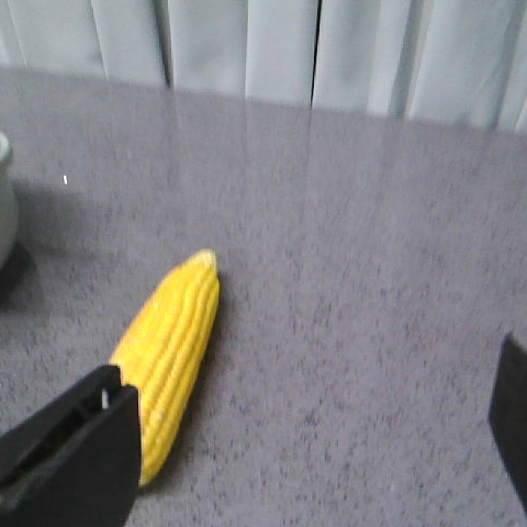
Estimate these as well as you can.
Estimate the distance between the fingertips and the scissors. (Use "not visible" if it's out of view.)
not visible
